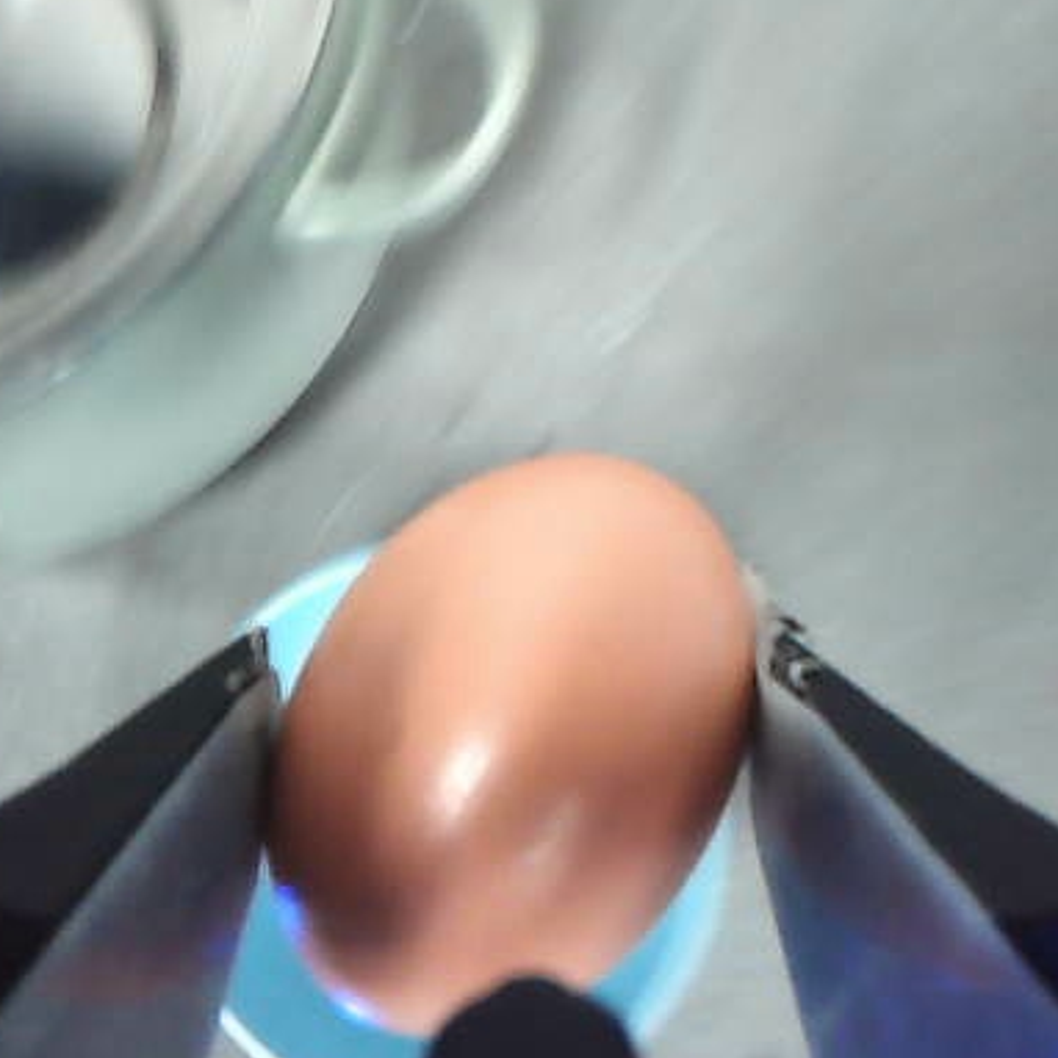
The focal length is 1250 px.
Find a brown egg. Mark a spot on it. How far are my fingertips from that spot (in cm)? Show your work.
Where the fingertips would meet: at (511, 657), depth ≈ 13.4 cm
Brown egg: at (519, 724), depth ≈ 10.5 cm
Ahead = object depth − fingertip depth = 10.5 − 13.4 = -2.9 cm
Right of the fingertips ≈ 0.1 cm
Down from the fingertips ≈ 0.0 cm
Distance = √(ahead² + right² + down²) = √((-2.9)² + 0.1² + 0.0²) = 2.9 cm
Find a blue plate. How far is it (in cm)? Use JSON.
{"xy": [283, 1017], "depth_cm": 26.8}
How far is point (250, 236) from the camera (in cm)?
21.9
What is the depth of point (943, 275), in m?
0.35
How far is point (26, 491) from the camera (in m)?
0.23
